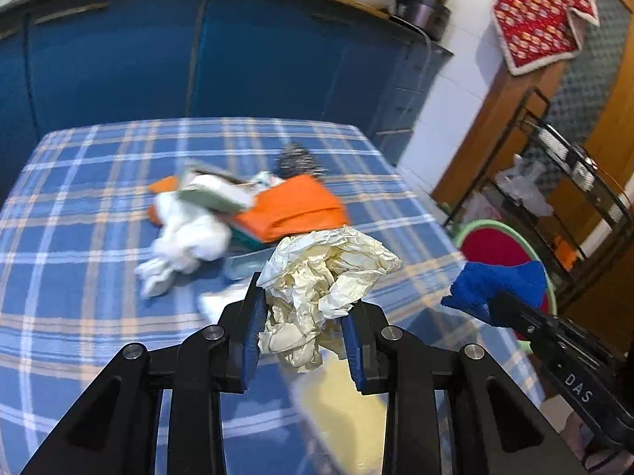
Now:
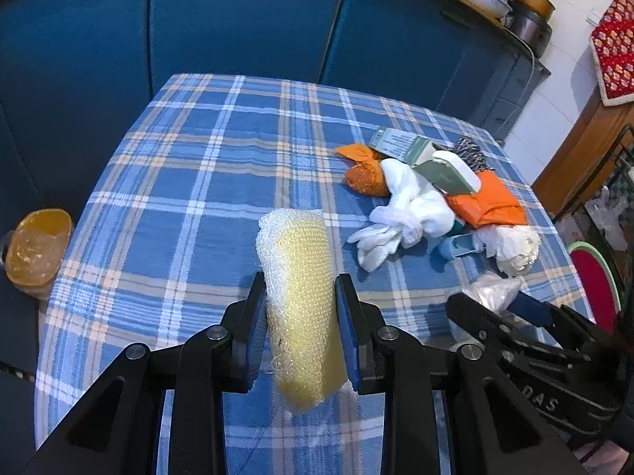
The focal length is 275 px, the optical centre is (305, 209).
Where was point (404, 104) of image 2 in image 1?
[250, 119]
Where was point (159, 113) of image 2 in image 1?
[28, 176]
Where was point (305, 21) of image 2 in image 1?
[165, 54]
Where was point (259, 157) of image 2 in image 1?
[88, 206]
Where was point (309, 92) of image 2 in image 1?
[150, 129]
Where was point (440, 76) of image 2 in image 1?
[320, 78]
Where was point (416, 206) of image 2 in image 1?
[182, 234]
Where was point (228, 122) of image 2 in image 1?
[74, 177]
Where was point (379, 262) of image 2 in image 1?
[148, 290]
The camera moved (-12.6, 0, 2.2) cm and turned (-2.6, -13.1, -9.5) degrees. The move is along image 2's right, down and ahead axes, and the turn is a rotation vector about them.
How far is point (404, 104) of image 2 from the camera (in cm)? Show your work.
In image 1: (250, 119)
Lens distortion: too large to triangulate
Depth by eye ≈ 40.4 cm
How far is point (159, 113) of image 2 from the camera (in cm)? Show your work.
In image 1: (28, 176)
Lens distortion: too large to triangulate
Depth by eye ≈ 26.8 cm
